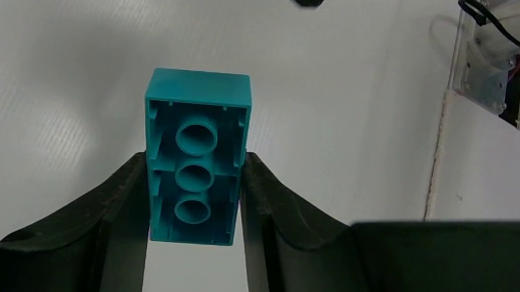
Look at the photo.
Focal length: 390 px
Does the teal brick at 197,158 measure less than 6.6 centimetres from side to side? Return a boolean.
True
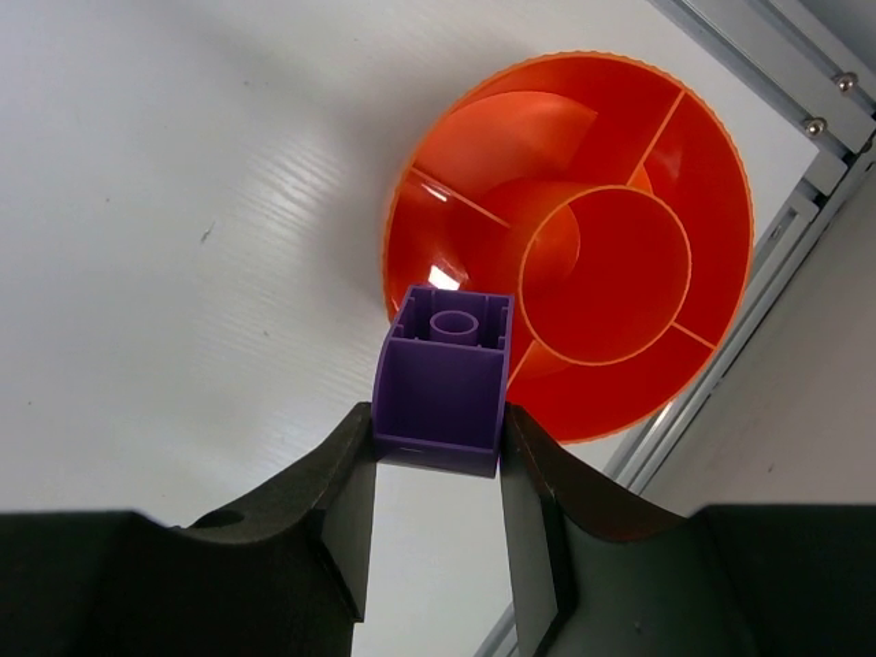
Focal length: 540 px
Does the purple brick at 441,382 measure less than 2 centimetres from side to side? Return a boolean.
False
